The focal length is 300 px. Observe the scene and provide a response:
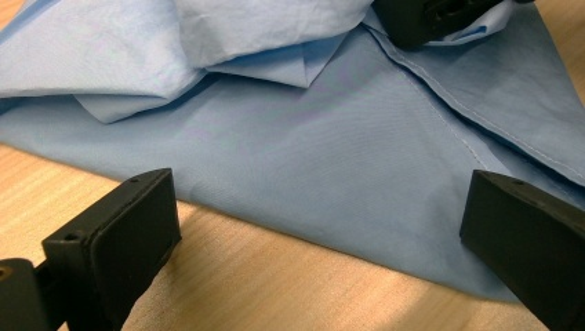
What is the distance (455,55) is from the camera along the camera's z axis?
0.375 ft

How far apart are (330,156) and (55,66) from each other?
0.307 feet

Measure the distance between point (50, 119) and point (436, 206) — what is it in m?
0.13

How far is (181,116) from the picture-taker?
103 mm

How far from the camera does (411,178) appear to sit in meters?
0.09

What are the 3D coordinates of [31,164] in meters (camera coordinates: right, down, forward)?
(-0.093, 0.000, 0.106)

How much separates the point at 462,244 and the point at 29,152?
14.3cm

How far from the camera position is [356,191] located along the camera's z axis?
9.2 cm

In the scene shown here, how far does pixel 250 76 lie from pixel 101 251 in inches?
2.66

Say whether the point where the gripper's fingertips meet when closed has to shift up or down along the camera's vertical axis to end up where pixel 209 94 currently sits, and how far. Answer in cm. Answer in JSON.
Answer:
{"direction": "up", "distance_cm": 3.3}

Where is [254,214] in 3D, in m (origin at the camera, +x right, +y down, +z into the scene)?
(-0.011, 0.015, 0.090)

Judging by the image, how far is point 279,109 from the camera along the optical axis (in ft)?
0.34

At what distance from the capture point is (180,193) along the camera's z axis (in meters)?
0.09

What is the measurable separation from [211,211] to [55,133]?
60 millimetres

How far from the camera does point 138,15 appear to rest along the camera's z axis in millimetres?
102

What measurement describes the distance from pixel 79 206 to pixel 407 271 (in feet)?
0.36

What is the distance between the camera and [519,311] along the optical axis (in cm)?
7.9

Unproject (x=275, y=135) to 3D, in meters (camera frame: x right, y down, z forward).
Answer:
(-0.006, -0.010, 0.100)

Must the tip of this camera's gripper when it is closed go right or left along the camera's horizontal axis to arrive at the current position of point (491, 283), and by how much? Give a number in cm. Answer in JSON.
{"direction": "right", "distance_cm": 4.5}

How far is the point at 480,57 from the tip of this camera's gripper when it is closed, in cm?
8.0

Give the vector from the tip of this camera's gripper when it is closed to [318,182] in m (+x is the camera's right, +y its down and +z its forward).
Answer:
(-0.002, -0.002, -0.020)

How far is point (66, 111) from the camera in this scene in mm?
102
